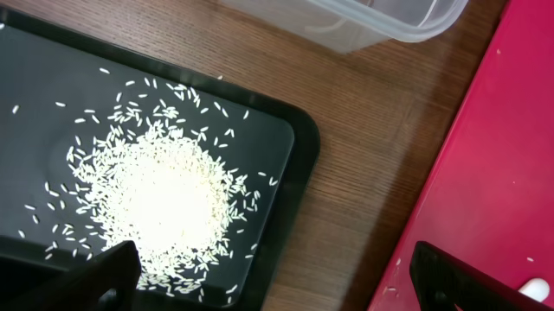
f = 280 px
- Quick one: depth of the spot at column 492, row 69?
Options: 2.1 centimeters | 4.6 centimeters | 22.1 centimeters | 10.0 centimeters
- 22.1 centimeters
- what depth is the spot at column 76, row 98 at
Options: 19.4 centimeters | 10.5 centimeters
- 19.4 centimeters
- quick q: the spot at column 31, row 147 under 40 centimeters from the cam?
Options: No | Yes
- Yes
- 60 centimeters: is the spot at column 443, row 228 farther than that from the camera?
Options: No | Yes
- No
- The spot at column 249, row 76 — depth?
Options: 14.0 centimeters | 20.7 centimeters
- 20.7 centimeters
